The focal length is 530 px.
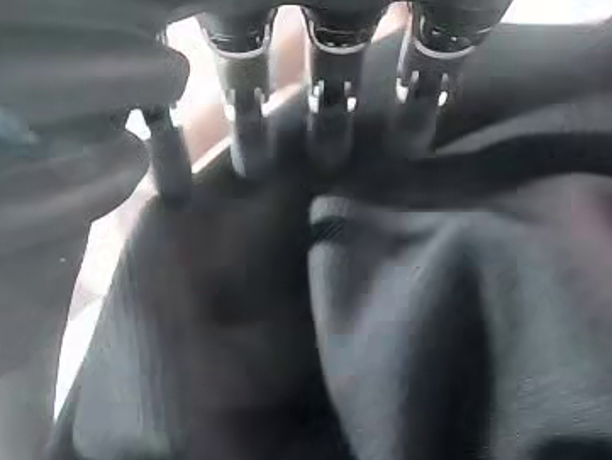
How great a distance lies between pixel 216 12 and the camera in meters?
0.080

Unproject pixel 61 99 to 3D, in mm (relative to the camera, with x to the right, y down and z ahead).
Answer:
(-26, -14, 57)

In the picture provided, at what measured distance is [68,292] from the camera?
7.2 cm

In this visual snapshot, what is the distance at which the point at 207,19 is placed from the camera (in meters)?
0.098

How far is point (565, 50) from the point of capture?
0.454 ft

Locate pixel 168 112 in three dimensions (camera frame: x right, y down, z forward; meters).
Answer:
(-0.028, -0.024, 0.109)

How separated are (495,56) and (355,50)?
4.9cm

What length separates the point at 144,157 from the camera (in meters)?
0.070

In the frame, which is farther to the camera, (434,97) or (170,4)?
(434,97)

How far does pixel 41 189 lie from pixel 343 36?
0.067 metres

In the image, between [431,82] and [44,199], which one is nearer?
[44,199]

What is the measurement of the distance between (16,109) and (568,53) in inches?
5.08

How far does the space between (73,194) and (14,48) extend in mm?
18

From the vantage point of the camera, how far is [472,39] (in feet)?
0.320

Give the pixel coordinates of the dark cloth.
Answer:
[572, 342]

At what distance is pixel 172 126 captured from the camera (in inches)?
4.38

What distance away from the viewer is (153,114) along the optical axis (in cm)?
10.4
